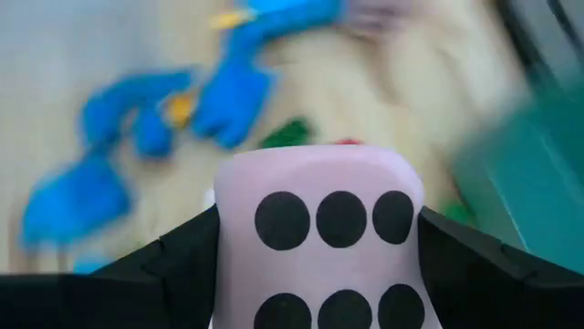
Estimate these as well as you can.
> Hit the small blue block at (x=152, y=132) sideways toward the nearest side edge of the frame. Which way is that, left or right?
left
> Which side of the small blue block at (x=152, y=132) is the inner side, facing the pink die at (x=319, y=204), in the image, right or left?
right
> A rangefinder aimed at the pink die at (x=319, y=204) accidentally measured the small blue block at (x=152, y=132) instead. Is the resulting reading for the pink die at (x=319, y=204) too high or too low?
too high
